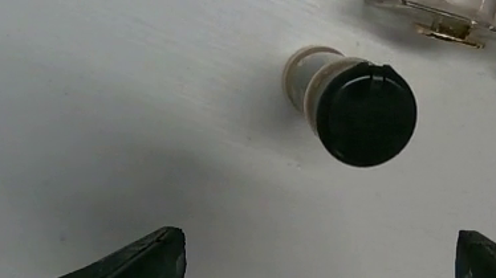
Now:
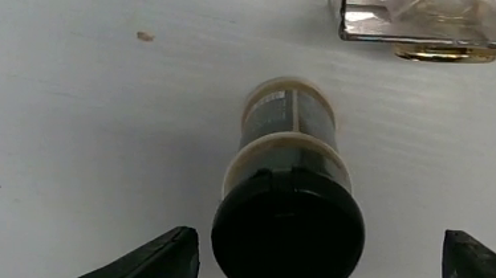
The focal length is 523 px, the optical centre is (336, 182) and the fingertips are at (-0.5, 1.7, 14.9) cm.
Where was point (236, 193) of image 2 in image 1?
[338, 81]
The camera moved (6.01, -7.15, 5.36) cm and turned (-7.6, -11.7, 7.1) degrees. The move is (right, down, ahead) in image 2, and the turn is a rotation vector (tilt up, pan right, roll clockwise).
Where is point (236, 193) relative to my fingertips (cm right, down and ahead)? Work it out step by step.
In image 1: (338, 81)
Lens distortion: small
With the camera's turn undone = (338, 81) rotated by (7.6, 11.7, -7.1) degrees = (430, -2)
Parallax in y = -2 − 193 = -195 px
Pixels from centre = -2 − 182 = -184 px
Depth = (focal length × move down − pixels from centre × move ahead) / parallax = (523 × (-7.15) − (-184) × 5.36) / (-195) = (-3739.45 − (-986.24)) / (-195) = -2753.21 / (-195) = 14.1 cm
Right of the camera = (x − centre x) × depth / focal length = (236 − 336) × 14.1 / 523 = -2.7 cm
Down from the camera = (y − centre y) × depth / focal length = (193 − 182) × 14.1 / 523 = 0.3 cm
From the fingertips = (right, down, depth) − fingertips = (-2.7, 0.3, 14.1) − (-0.5, 1.7, 14.9) = (-2.2, -1.4, -0.8) cm
Between the fingers? maybe
